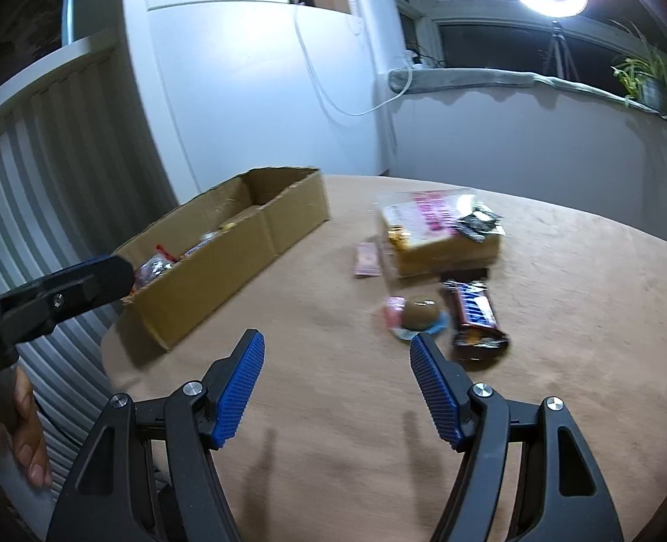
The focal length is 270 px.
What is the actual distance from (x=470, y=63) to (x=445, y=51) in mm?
151

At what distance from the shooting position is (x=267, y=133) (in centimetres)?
43.9

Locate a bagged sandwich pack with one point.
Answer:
(439, 235)

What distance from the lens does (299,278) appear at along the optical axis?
25.3 centimetres

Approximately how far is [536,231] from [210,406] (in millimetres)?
323

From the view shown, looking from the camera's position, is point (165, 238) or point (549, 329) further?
point (165, 238)

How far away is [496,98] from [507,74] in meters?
0.082

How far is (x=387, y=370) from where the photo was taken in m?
0.160

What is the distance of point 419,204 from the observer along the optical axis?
0.782ft

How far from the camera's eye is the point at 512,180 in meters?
0.607

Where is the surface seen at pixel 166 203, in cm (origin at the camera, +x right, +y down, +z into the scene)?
(-27.0, -10.8, 36.9)

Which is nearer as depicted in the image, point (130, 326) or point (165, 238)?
point (130, 326)

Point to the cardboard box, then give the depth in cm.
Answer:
[246,261], 25.2 cm

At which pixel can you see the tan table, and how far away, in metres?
(553, 340), 0.139 metres

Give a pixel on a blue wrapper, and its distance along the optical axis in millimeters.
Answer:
(419,316), 172 millimeters

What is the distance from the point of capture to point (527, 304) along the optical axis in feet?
0.562

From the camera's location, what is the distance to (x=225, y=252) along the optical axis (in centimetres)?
22.8

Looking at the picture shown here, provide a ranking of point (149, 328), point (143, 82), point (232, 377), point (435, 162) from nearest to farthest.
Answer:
point (232, 377) < point (149, 328) < point (143, 82) < point (435, 162)

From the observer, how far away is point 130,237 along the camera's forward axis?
38.6 centimetres

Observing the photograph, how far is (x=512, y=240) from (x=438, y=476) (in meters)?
0.233

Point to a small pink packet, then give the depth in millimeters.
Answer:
(367, 259), 251 millimeters

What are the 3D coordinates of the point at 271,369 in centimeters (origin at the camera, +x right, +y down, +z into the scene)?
(-4.3, 6.9, 17.7)
